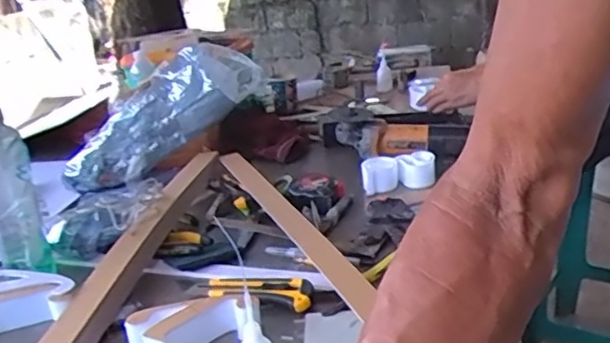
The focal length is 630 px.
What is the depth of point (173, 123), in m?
1.14
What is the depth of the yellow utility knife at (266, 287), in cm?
75.3
